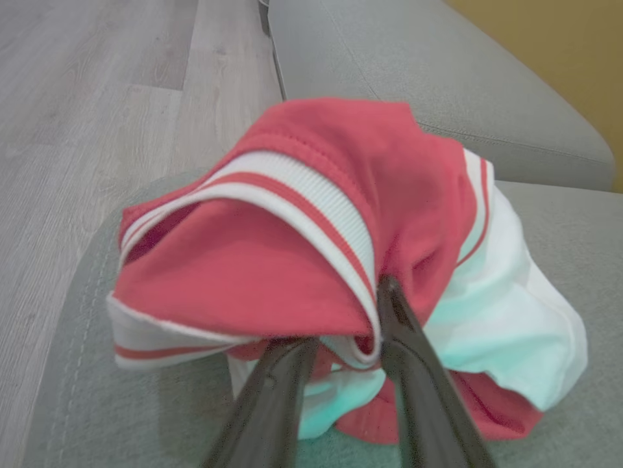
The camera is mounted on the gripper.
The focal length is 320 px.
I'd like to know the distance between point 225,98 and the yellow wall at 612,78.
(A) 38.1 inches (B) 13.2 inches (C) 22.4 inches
A
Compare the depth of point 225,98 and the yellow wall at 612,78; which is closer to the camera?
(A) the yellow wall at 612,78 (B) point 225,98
A
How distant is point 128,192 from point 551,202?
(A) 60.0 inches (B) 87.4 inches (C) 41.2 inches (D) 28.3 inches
D
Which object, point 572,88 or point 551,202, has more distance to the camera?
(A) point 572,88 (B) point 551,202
A
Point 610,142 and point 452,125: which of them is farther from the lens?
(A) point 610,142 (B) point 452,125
A
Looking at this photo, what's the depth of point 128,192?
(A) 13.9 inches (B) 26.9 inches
B
